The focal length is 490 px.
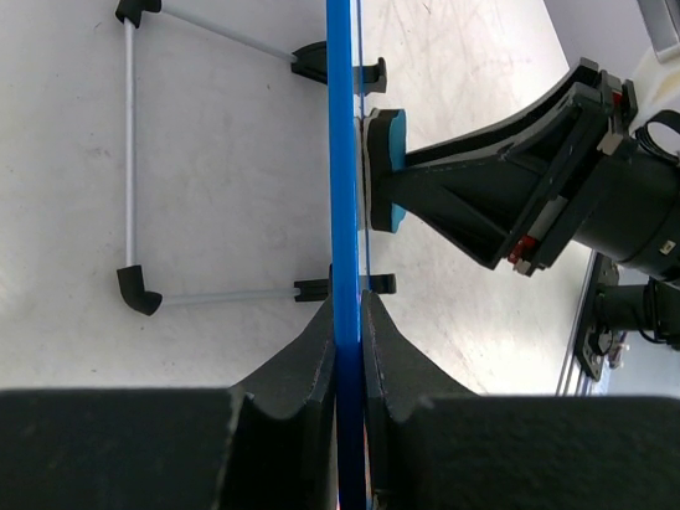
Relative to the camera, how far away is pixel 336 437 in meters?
0.10

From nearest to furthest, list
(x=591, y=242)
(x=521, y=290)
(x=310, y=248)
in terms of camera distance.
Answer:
(x=591, y=242) → (x=310, y=248) → (x=521, y=290)

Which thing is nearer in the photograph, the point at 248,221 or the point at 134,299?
the point at 134,299

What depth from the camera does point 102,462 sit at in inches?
1.24

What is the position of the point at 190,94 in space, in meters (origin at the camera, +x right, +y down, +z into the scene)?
(-0.081, -0.087, 0.265)

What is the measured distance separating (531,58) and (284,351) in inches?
23.55

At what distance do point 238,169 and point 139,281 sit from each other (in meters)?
0.09

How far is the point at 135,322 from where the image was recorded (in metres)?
0.24

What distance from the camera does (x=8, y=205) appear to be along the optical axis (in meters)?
0.20

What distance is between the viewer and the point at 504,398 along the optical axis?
0.109 feet

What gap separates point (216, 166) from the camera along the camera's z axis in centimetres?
27.3

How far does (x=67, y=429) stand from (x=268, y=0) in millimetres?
323

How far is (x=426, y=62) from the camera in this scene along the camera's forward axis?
0.42 metres

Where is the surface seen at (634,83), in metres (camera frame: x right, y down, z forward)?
(0.134, -0.078, 0.213)

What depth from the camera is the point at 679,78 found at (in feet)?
0.63

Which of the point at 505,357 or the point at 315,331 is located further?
the point at 505,357

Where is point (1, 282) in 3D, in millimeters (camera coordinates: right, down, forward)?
(-138, 11, 202)

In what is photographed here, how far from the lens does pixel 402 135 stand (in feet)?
0.93

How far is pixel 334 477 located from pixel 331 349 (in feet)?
0.08

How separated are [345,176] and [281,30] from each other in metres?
0.24

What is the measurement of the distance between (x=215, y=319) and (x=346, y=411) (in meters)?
0.18

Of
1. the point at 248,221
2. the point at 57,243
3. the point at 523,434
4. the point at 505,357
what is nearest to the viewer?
the point at 523,434

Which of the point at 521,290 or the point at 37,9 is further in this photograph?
the point at 521,290
